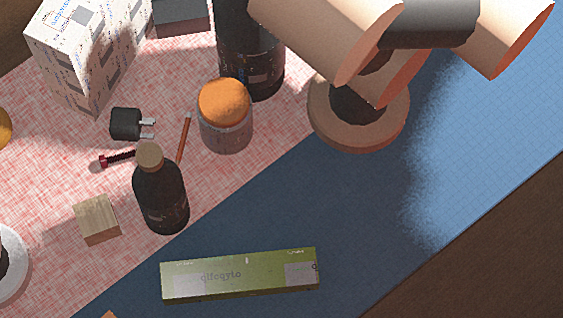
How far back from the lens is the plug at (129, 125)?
Approximately 1.46m.
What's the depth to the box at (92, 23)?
Approximately 1.32m.
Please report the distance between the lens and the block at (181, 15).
Approximately 1.50m.
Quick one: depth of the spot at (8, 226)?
Approximately 1.42m.
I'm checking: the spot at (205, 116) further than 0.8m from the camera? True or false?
True.
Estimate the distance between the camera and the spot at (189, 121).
Approximately 1.50m.
